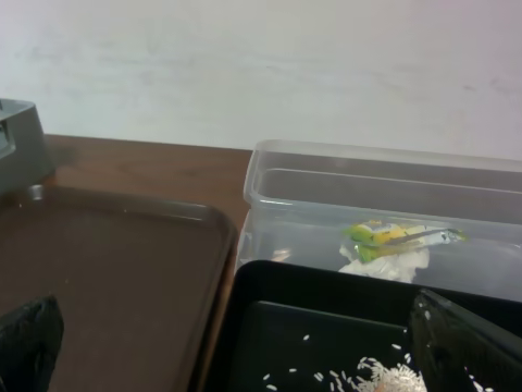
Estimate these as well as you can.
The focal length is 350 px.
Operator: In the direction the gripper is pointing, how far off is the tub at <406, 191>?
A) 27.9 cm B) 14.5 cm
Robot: A)
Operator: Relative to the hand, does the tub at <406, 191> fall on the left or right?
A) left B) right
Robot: B)
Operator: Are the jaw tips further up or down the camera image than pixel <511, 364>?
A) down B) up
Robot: B)
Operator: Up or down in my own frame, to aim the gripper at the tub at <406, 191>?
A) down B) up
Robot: A)
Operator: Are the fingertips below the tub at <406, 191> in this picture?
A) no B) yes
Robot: B)
